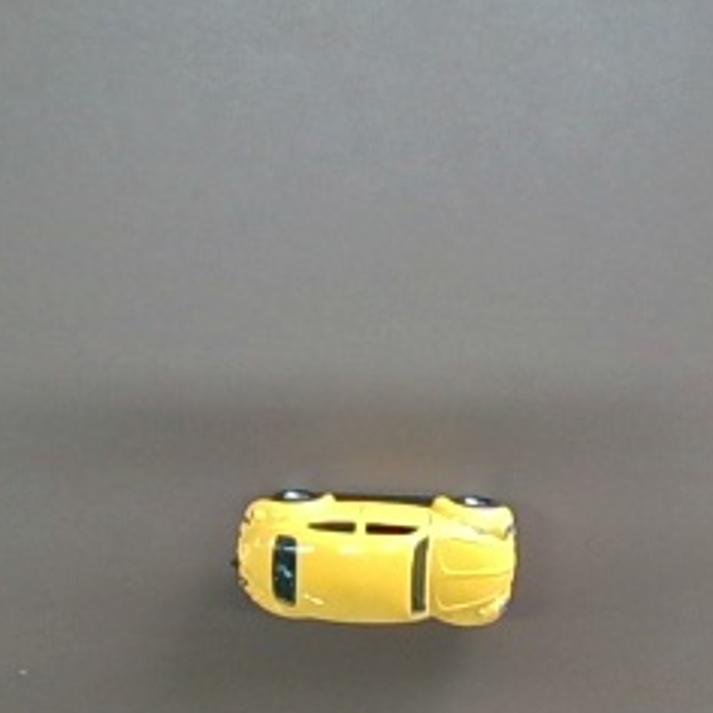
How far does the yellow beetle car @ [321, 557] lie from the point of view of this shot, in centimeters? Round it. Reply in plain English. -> The z-distance from the camera to the yellow beetle car @ [321, 557] is 42 cm.
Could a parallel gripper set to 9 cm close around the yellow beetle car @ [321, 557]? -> yes
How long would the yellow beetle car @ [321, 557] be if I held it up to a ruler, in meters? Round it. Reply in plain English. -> Lengthwise, the yellow beetle car @ [321, 557] comes in at around 0.10 m.
